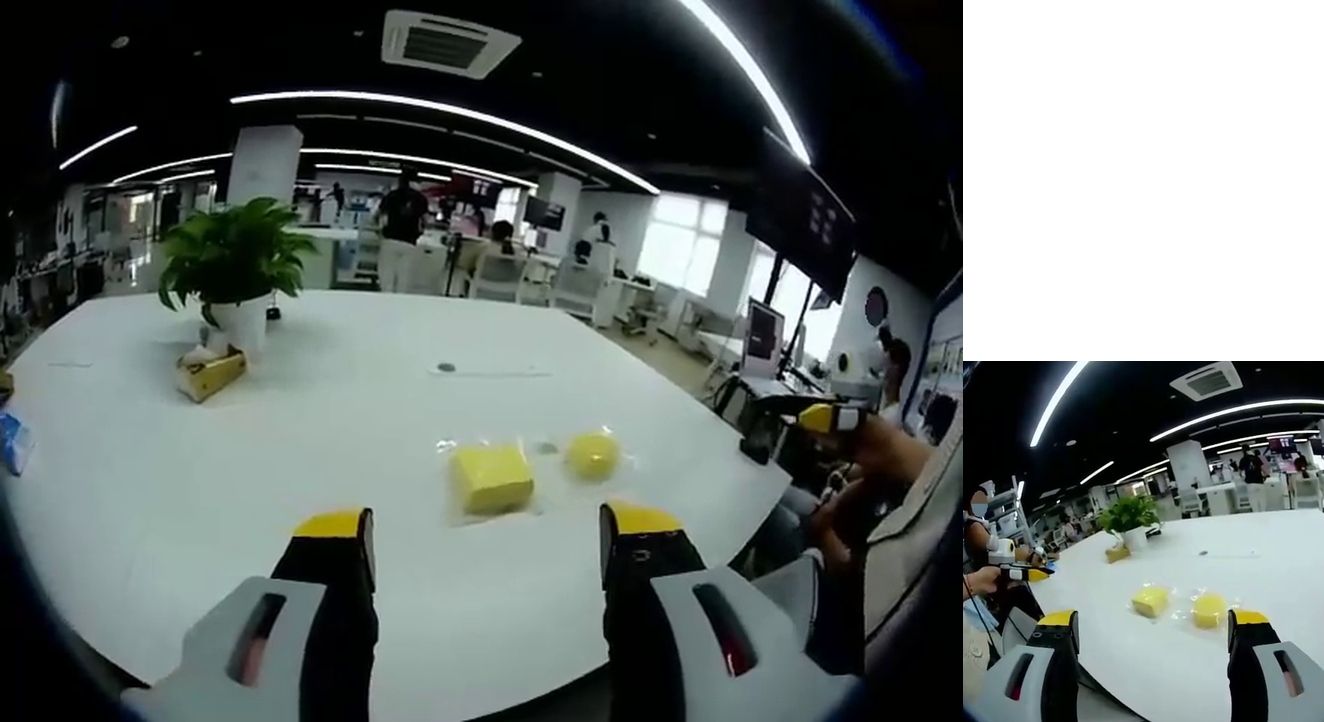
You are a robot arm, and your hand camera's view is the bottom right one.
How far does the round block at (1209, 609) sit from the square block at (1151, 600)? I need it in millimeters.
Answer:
161 mm.
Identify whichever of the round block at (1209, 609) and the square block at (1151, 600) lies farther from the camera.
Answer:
The square block.
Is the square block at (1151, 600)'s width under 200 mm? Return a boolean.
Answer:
True
